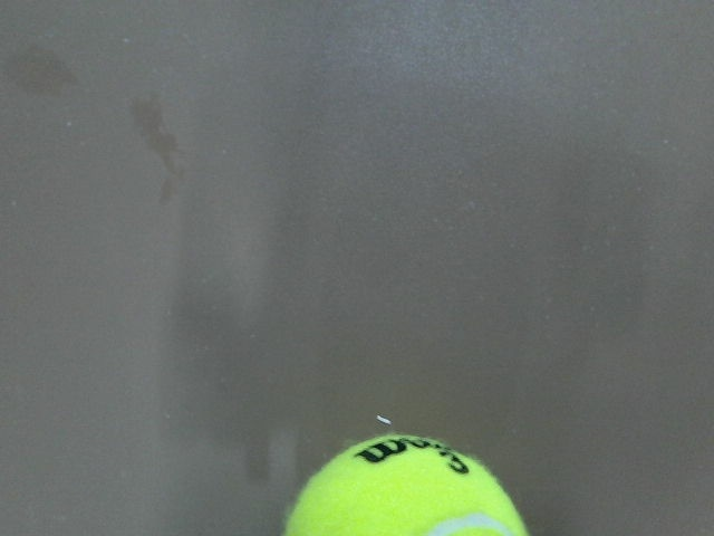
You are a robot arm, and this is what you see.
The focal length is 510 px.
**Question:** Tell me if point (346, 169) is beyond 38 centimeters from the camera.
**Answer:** Nope.

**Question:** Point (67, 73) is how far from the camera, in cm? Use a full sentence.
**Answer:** From the viewpoint of this photo, point (67, 73) is 18 centimeters away.

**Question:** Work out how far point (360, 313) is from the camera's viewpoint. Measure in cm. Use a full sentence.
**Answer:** From where the picture was taken, point (360, 313) is about 18 centimeters away.

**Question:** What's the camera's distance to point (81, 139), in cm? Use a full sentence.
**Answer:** Point (81, 139) has a depth from the camera of 18 centimeters.

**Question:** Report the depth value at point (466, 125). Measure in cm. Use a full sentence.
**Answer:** Looking through the camera, point (466, 125) is about 18 centimeters away.

